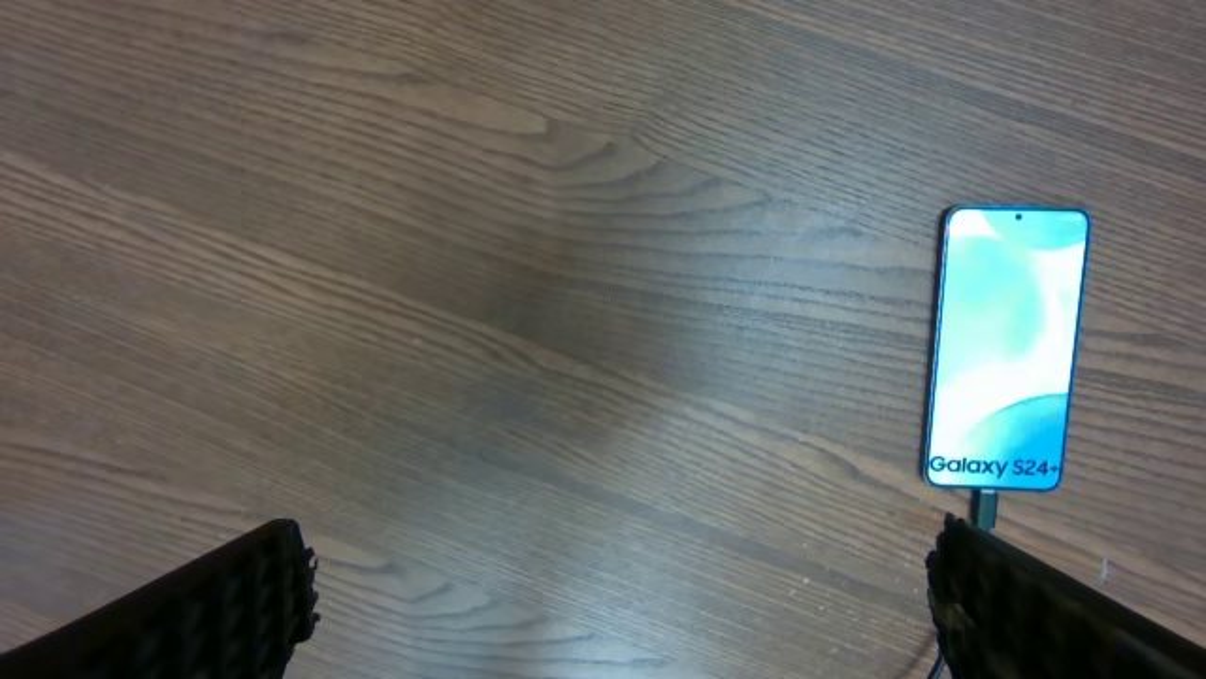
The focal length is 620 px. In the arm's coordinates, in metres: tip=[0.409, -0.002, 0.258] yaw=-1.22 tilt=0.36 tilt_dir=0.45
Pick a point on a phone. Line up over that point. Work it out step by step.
Phone: pixel (1014, 248)
Spot straight below the gripper: (619, 355)
Offset right in the picture ≈ 0.213 m
Offset up in the picture ≈ 0.062 m
Picture right, in the arm's axes = (cos(yaw), sin(yaw)) = (cos(-1.22), sin(-1.22)) = (0.344, -0.939)
Picture up, in the arm's axes = (-sin(yaw), cos(yaw)) = (0.939, 0.344)
Move = offset right × picture right + offset up × picture up = 0.213 × (0.344, -0.939) + 0.062 × (0.939, 0.344) = (0.131, -0.179) m
New position = tip + move = (0.409, -0.002) + (0.131, -0.179) = (0.540, -0.181) m
Distance to move = √(0.131² + (-0.179)²) = 0.222 m
Lined up already (within 0.02 m)? 0.222 ≥ 0.02, so no
